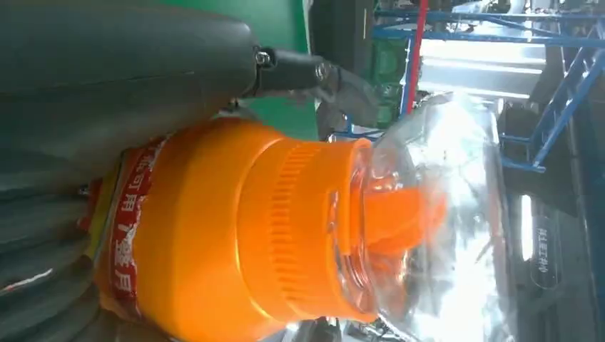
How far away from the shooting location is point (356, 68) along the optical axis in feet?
2.54

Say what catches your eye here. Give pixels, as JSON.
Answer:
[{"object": "clear cap", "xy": [421, 214]}]

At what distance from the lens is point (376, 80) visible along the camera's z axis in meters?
2.52
